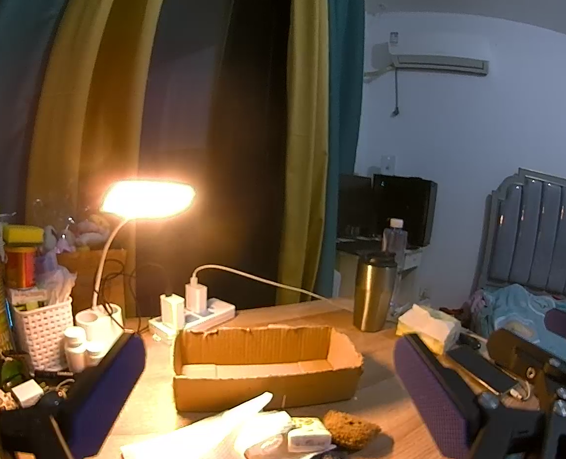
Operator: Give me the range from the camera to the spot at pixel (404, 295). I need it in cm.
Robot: It's 202.7 centimetres away.
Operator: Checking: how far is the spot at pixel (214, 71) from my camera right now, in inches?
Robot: Roughly 44.4 inches from the viewpoint.
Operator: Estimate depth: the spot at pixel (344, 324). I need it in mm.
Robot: Approximately 651 millimetres.
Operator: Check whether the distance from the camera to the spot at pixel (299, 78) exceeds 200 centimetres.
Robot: no
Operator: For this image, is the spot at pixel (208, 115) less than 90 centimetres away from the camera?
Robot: no
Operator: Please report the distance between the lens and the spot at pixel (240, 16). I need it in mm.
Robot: Depth: 1175 millimetres.
